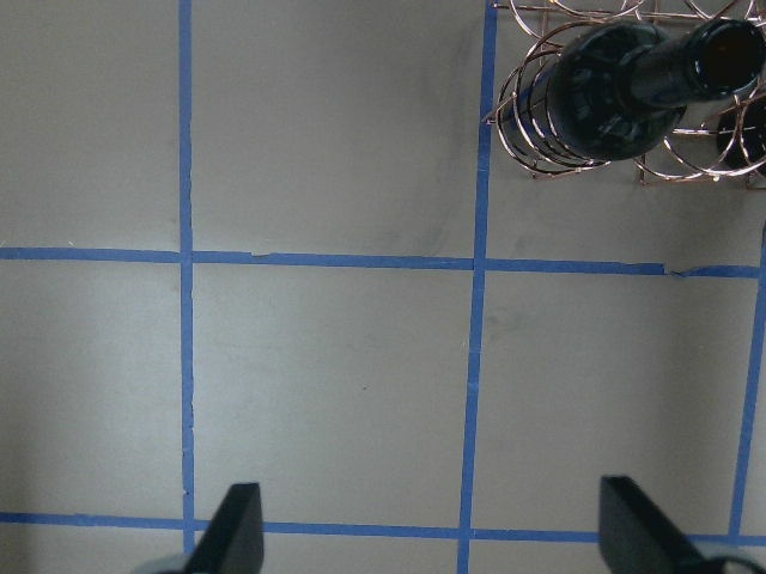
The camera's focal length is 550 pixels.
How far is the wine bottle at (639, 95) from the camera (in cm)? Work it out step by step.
Real size ≈ 6.5 cm
Opposite edges: (598, 27), (664, 136)
Size in pixels = √((664 - 598)² + (136 - 27)²) = 127 px
Depth = focal length × real size / size in pixels = 550 × 6.5 / 127 = 28.1 cm
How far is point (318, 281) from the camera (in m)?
0.46
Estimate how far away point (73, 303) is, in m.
0.47
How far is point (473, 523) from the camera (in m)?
0.49
